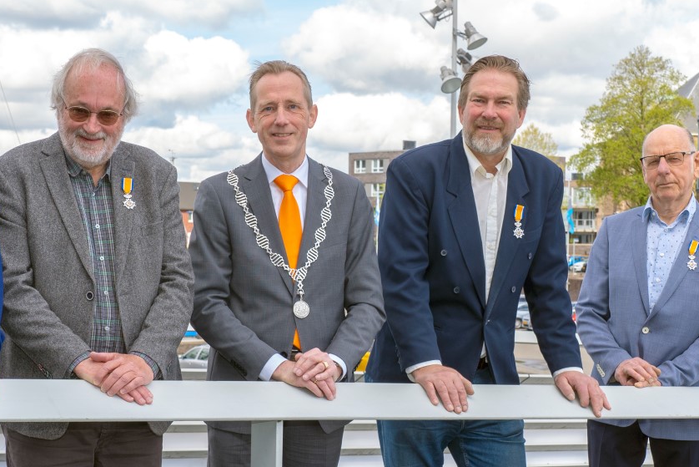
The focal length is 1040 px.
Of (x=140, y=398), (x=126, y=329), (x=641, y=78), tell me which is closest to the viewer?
(x=140, y=398)

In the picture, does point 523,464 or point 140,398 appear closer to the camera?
point 140,398

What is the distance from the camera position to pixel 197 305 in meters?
3.29

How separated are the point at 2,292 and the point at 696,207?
8.72ft

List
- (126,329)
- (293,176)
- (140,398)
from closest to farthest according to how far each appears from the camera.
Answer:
1. (140,398)
2. (126,329)
3. (293,176)

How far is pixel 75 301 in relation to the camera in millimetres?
2976

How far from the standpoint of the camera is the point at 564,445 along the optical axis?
6.26m

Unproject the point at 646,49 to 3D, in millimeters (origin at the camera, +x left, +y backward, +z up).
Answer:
(-13668, -48828, 8451)

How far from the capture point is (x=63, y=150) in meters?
3.10

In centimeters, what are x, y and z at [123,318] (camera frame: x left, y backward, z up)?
(65, -299, -25)

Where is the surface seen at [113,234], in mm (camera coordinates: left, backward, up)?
(703, -3087, -3)

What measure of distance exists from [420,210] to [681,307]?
107 cm

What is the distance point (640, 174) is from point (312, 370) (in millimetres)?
50094

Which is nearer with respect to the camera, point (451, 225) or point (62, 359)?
point (62, 359)

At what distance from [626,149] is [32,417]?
48.0 metres

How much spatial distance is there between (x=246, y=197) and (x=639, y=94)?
1868 inches

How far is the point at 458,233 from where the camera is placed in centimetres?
350

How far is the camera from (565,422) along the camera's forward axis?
21.3 feet

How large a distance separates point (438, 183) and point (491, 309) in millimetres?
460

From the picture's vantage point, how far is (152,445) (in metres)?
3.06

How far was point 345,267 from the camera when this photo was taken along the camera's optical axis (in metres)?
3.49

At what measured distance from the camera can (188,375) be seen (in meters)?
5.97
